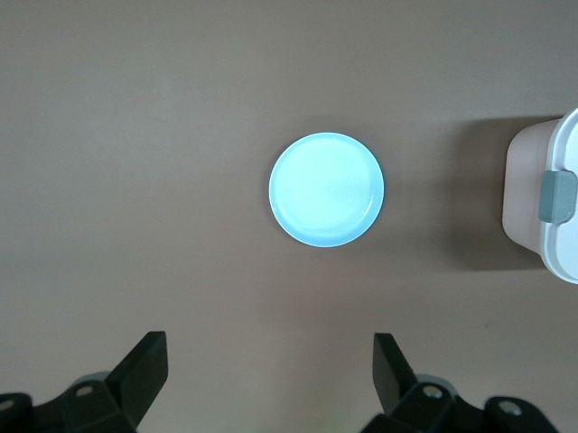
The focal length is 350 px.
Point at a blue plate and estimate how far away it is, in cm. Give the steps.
Pixel: (326, 184)
Edges: (269, 189), (384, 189)
Size in pixels = 384 - 269 = 115 px
Real size ≈ 18.6 cm
Distance from the camera = focal length × real size / size in pixels = 350 × 18.6 / 115 = 56.6 cm
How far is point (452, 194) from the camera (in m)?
0.583
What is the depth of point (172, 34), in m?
0.542
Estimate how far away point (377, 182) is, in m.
0.565
